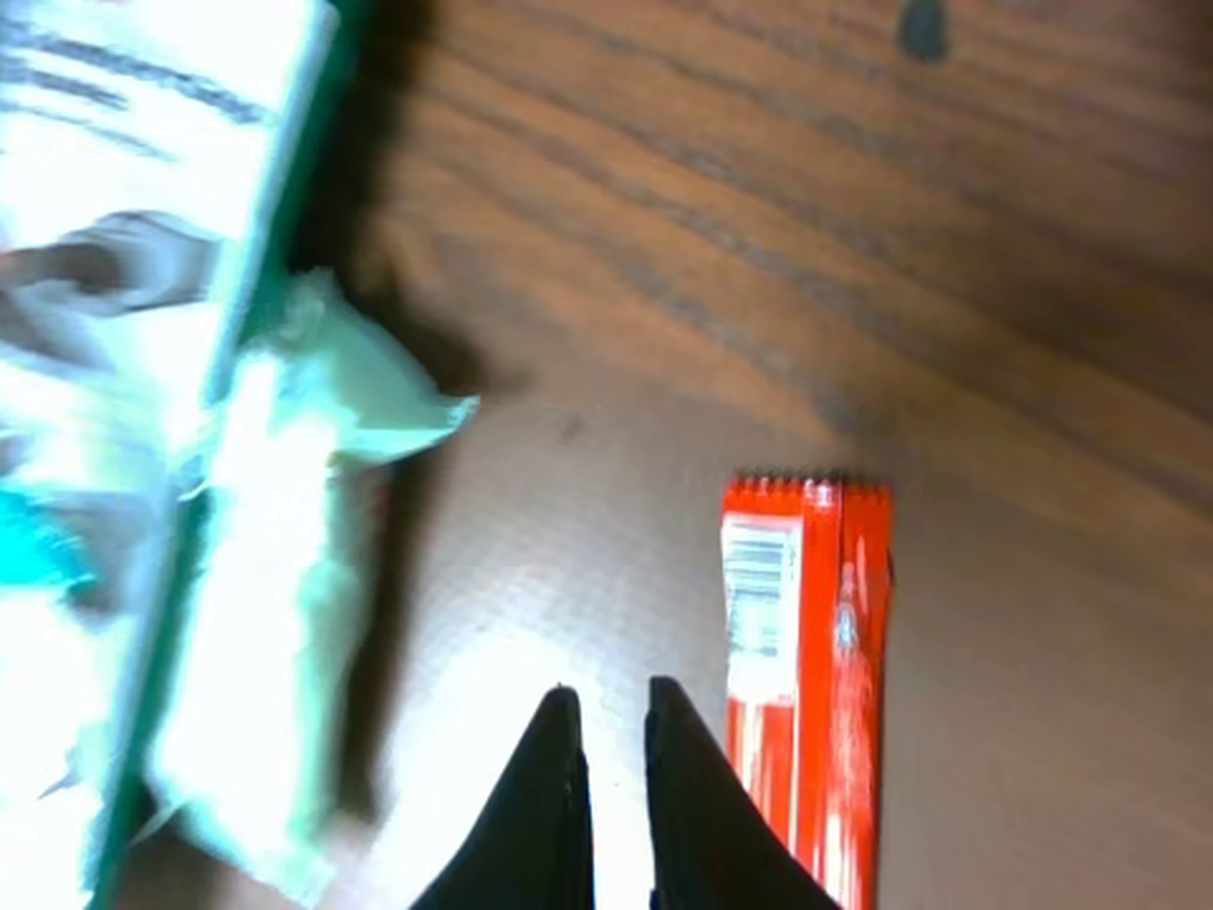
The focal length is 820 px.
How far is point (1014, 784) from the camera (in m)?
0.161
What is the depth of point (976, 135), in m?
0.159
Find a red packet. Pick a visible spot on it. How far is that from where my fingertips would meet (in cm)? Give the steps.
Where the fingertips would meet: at (592, 752), depth: about 9.5 cm
Red packet: at (807, 529), depth: about 16.4 cm
Forward = object depth - fingertip depth = 16.4 - 9.5 = 6.9 cm
Right of the fingertips: about 4.3 cm
Down from the fingertips: about -1.9 cm
Total distance = sqrt(forward^2 + right^2 + down^2) = sqrt(6.9^2 + 4.3^2 + (-1.9)^2) = 8.3 cm
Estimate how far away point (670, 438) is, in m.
0.175
